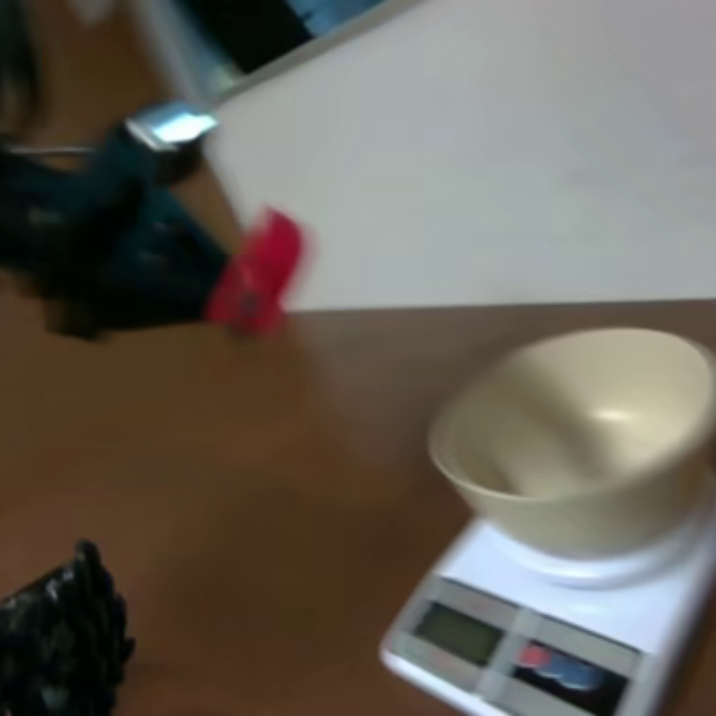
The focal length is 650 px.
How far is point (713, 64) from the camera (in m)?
0.521
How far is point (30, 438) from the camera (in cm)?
89.2
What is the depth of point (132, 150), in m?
0.306
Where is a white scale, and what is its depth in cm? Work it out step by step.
Position in the image: (532, 635)
Opposite edges: (382, 647), (710, 592)
Span in pixels = √((710 - 382)² + (647 - 592)²) = 333 px
Physical span ≈ 18.6 cm
Distance from the camera = focal length × physical span / span in pixels = 650 × 18.6 / 333 = 36.3 cm
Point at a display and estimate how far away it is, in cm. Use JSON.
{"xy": [456, 633], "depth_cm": 36.8}
